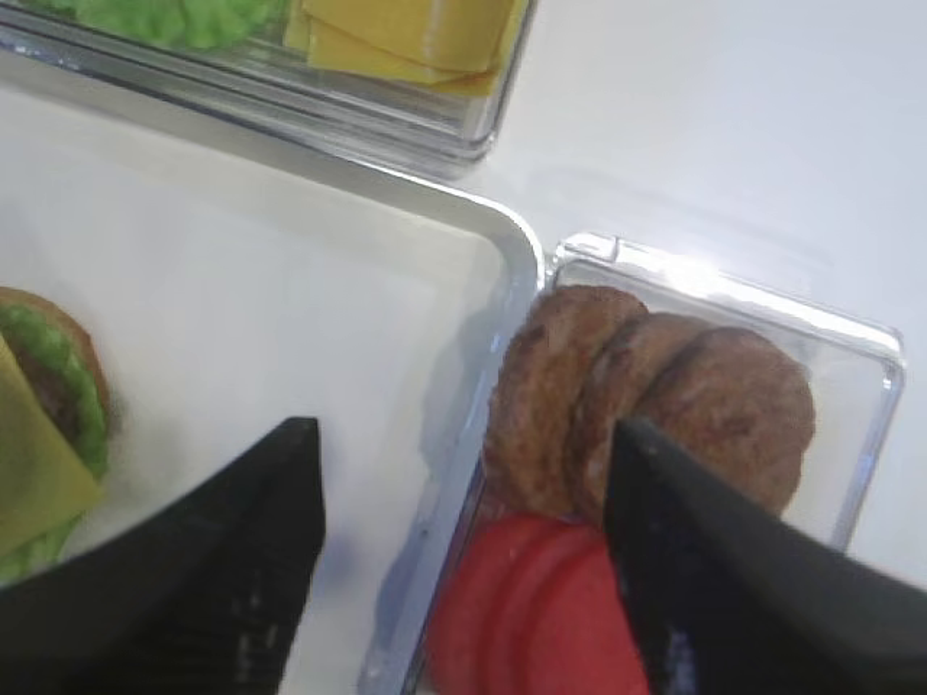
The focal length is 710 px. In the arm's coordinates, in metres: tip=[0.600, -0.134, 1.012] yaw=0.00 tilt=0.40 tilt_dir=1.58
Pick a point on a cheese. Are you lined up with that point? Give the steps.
Cheese: at (47, 485)
Spot straight below the gripper: (463, 392)
Gap right in the image ≈ -0.149 m
Gap up in the image ≈ -0.031 m
Image right, in the arm's axes = (cos(yaw), sin(yaw)) = (cos(0.00), sin(0.00)) = (1.000, 0.000)
Image up, in the arm's axes = (-sin(yaw), cos(yaw)) = (0.000, 1.000)
Move = gap right · image right + gap up · image up = -0.149 · (1.000, 0.000) + (-0.031) · (0.000, 1.000) = (-0.149, -0.031) m
Target = tip + move = (0.600, -0.134) + (-0.149, -0.031) = (0.451, -0.165) m
Length of the move = √((-0.149)² + (-0.031)²) = 0.152 m
Lined up (within 0.02 m)? 0.152 ≥ 0.02, so no
